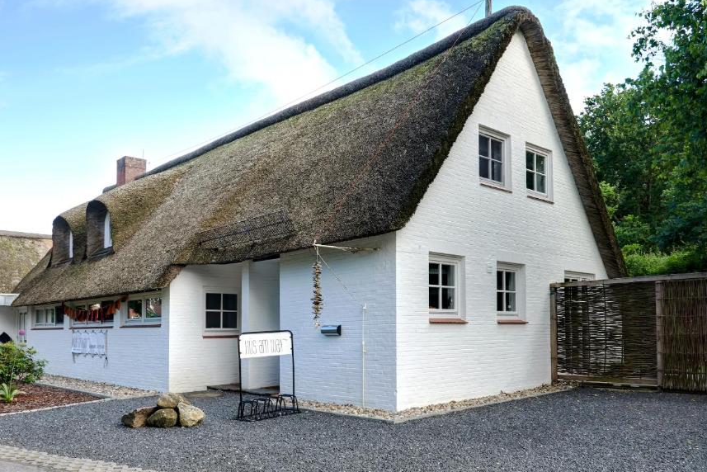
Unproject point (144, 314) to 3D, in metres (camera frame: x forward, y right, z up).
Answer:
(15.36, -4.78, -1.80)

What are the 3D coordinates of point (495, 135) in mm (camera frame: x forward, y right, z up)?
(13699, 2837, 2009)

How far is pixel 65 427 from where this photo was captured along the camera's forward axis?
9886 millimetres

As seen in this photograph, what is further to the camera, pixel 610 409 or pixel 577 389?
pixel 577 389

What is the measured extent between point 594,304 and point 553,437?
601cm

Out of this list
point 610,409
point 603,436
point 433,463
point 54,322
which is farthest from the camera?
point 54,322

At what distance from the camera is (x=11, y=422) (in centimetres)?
1044

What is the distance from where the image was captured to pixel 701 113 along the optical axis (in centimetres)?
1499

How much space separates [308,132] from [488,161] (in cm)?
417

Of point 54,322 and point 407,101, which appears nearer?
point 407,101

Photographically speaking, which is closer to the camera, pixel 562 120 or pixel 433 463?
pixel 433 463

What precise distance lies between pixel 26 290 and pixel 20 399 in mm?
8431

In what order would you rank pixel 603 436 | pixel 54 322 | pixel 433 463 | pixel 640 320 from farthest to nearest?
pixel 54 322 → pixel 640 320 → pixel 603 436 → pixel 433 463

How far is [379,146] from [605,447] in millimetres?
6321

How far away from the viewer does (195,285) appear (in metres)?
14.7

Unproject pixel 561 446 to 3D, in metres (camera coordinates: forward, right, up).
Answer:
(8.18, 2.48, -2.52)

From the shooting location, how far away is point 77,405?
12.4 meters

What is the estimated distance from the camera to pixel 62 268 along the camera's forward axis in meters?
19.9

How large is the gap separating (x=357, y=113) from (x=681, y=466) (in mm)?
9232

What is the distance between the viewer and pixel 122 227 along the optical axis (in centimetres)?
1761

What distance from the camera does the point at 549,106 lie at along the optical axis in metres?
15.2

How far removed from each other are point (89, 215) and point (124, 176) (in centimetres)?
805

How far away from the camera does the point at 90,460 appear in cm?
758
